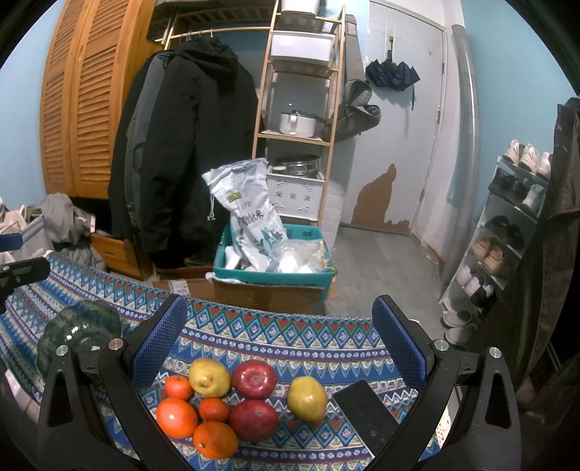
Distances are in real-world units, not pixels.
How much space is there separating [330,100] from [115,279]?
110.7 cm

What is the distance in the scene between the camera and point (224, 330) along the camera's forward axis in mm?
409

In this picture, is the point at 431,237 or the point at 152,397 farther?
the point at 431,237

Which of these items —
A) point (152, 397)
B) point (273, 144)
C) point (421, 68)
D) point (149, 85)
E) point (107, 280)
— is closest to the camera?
point (152, 397)

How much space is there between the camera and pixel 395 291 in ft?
3.75

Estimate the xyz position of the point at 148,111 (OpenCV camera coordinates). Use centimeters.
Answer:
(-42.4, -39.8, 54.9)

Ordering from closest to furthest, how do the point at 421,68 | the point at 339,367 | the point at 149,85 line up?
the point at 339,367
the point at 149,85
the point at 421,68

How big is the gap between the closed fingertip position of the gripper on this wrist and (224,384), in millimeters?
251

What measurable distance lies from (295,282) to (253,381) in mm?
373

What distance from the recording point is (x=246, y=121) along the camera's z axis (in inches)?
32.22

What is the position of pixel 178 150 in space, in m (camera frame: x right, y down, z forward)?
(-0.311, -0.256, 0.599)

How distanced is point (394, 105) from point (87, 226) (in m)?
2.09

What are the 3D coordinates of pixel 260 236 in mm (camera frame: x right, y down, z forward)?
(-62, 7, 679)

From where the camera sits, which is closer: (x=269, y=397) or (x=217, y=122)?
(x=269, y=397)

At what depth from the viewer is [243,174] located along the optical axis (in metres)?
0.68

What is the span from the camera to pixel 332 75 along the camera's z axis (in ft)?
2.58

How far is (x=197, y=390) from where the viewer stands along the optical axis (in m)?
0.25

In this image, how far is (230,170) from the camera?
2.080 feet

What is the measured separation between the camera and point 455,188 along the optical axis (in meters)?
1.27

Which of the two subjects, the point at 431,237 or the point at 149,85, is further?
the point at 431,237

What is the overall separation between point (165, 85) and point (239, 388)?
2.660 feet

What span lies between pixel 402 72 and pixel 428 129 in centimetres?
53.5

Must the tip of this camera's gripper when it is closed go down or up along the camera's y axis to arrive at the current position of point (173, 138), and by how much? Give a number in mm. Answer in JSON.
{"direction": "up", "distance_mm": 328}

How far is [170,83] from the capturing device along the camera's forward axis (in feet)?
1.73

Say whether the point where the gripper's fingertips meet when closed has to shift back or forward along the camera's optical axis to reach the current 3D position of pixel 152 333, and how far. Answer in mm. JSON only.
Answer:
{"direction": "back", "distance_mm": 57}

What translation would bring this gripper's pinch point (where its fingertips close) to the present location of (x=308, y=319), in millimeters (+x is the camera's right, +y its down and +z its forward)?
(58, 142, 317)

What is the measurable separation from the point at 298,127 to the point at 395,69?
1047 mm
